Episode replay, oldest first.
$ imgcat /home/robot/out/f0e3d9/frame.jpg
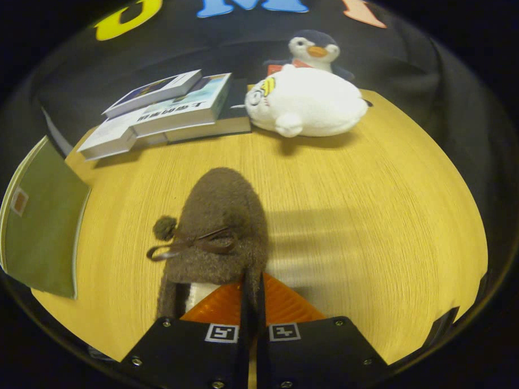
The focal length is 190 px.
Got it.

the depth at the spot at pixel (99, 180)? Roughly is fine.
Maybe 27 centimetres.
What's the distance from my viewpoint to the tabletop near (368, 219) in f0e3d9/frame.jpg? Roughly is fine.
The depth is 19 centimetres.
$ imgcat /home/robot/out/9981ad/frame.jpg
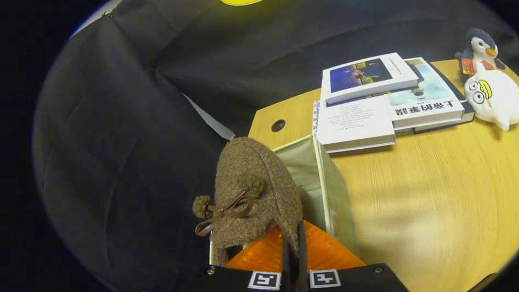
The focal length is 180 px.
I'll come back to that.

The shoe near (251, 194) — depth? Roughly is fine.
Approximately 14 centimetres.
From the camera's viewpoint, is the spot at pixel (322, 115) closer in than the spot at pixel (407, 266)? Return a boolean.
False
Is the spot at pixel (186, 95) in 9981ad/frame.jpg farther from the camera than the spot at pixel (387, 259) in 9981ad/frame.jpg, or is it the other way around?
That's the spot at pixel (186, 95) in 9981ad/frame.jpg.
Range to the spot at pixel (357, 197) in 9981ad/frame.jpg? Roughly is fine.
I'd estimate 29 centimetres.
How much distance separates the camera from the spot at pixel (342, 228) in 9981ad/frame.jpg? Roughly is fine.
19 centimetres, roughly.
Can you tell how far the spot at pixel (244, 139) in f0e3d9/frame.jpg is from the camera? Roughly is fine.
I'd say 29 centimetres.
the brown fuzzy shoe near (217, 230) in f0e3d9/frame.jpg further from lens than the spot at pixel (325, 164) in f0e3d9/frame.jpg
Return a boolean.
False
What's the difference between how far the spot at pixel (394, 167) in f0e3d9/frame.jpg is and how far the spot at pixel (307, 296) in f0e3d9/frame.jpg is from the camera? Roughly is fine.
9 centimetres farther.
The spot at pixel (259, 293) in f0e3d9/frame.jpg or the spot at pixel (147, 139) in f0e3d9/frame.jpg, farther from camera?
The spot at pixel (147, 139) in f0e3d9/frame.jpg is the more distant one.
